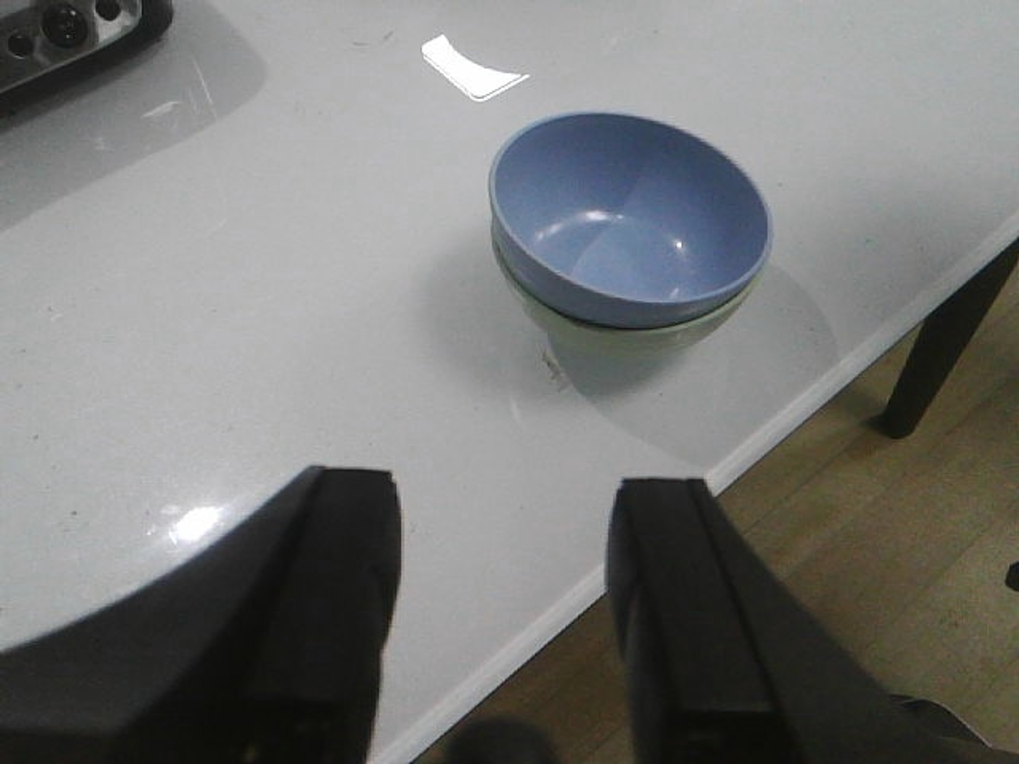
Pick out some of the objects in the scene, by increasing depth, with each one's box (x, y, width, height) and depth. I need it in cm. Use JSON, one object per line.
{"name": "light green bowl", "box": [494, 244, 265, 111], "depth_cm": 35.7}
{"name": "blue bowl", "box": [489, 113, 282, 215], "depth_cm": 43.1}
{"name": "black electronic device", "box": [0, 0, 172, 103], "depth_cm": 50.9}

